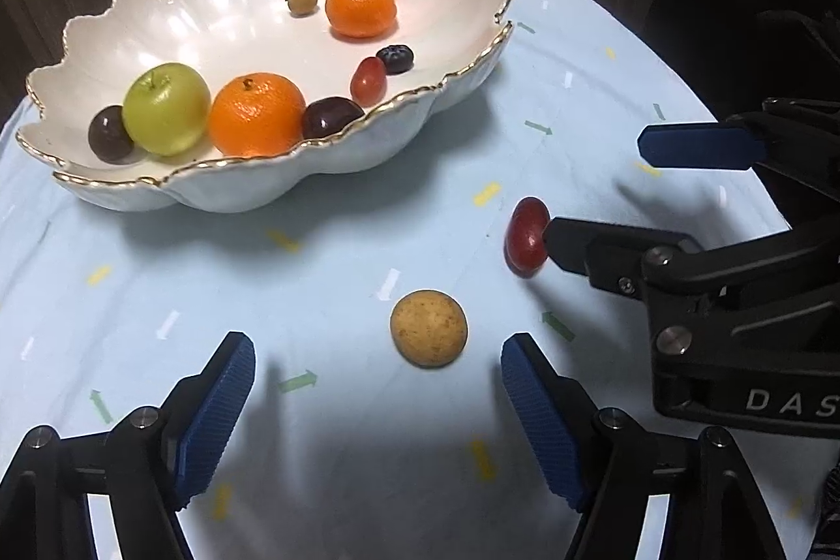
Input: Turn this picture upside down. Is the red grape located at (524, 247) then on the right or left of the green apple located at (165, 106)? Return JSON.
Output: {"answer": "left"}
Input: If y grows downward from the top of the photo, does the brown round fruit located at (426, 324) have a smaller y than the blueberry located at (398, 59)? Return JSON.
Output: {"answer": "no"}
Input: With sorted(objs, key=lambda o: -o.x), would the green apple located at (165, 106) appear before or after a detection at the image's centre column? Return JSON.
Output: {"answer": "after"}
